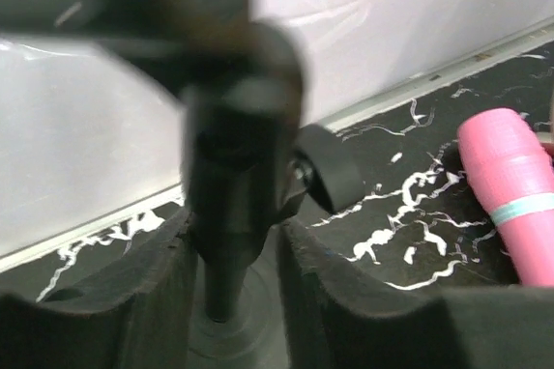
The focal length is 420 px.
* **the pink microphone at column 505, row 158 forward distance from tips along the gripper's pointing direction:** 80 mm
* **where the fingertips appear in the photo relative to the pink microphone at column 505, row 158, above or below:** below
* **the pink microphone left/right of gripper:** right
